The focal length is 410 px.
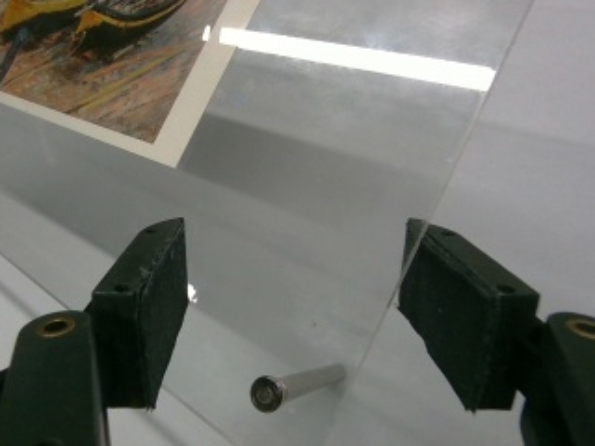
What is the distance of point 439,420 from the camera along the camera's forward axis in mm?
137

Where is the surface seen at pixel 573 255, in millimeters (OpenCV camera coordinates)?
(111, 13, 173)

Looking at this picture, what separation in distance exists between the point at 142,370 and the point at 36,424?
0.024 meters

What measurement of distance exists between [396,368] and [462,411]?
0.078 ft

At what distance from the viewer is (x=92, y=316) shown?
6.4 cm

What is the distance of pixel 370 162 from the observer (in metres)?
0.216

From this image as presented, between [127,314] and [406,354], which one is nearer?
[127,314]

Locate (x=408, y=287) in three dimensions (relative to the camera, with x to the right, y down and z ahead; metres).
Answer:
(0.028, 0.017, 0.108)

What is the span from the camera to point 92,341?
5.8cm

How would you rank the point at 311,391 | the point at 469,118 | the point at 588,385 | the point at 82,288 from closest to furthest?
the point at 588,385, the point at 311,391, the point at 82,288, the point at 469,118

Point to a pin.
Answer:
(296,385)

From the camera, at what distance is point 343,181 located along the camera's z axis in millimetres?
210

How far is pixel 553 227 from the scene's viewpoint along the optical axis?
7.17 inches

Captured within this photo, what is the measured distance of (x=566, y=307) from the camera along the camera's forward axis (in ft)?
0.522

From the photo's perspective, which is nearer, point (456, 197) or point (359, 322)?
point (359, 322)

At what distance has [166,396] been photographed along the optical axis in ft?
0.482

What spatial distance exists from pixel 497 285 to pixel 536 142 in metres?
0.171

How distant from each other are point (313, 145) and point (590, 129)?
0.140 meters
